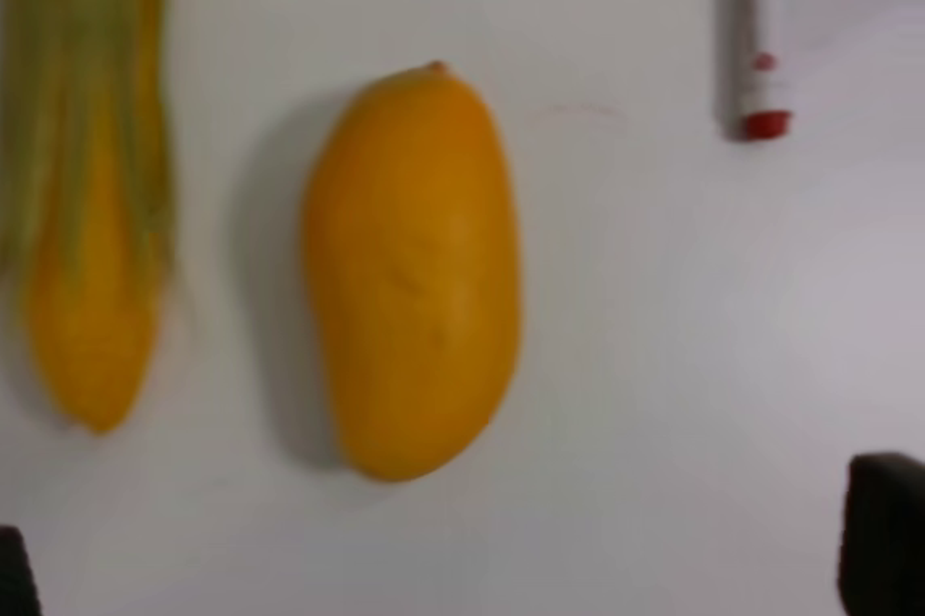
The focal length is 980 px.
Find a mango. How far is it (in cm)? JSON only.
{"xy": [411, 272], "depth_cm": 25.5}
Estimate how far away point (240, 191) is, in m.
0.307
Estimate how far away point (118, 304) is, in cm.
26.2
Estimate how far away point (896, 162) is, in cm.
33.2
